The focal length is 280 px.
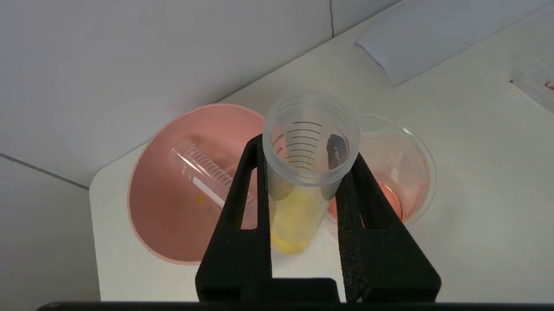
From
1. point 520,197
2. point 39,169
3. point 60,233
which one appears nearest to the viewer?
point 520,197

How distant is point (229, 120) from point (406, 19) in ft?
0.878

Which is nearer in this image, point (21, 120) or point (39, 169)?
point (21, 120)

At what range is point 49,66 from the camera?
0.248 meters

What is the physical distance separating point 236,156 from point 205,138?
0.130 feet

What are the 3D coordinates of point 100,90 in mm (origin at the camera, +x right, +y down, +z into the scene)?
(-181, -65, 289)

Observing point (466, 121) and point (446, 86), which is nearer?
point (466, 121)

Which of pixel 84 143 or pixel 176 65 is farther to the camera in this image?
pixel 84 143

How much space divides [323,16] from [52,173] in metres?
0.389

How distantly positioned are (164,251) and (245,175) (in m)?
0.162

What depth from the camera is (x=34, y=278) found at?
510 millimetres

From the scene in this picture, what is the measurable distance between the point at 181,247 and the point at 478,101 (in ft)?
1.087

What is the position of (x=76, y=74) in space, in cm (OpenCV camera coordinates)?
(-18.9, -7.5, 26.4)

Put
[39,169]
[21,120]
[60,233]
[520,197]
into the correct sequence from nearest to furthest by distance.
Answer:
[520,197]
[21,120]
[39,169]
[60,233]

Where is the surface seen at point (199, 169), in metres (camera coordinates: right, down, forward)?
(-0.073, 0.016, 0.274)

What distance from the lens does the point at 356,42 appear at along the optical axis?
357 mm

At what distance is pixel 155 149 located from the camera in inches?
10.98

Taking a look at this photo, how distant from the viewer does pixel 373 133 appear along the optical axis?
20.2 cm

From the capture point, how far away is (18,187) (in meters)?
0.333

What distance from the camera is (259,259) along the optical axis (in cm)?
7.1

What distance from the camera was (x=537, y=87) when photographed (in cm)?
28.0

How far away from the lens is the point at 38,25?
0.730ft

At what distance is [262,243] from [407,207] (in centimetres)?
22.1
